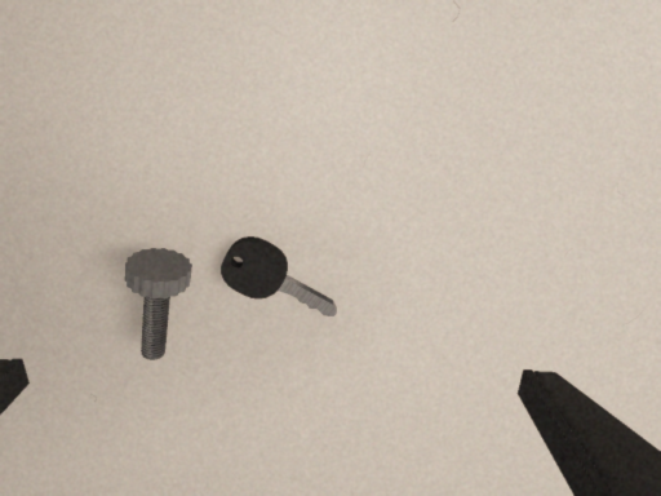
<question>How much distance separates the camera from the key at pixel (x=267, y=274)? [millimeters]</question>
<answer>I'd estimate 146 mm.</answer>
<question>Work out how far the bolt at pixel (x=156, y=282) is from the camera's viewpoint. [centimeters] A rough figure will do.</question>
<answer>About 13 cm.</answer>
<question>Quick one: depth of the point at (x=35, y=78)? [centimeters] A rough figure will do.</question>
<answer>Approximately 12 cm.</answer>
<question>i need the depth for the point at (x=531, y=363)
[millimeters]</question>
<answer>I'd say 164 mm.</answer>
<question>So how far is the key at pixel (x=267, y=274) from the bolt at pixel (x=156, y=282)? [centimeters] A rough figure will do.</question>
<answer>I get 3 cm.</answer>
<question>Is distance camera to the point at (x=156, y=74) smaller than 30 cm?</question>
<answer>yes</answer>
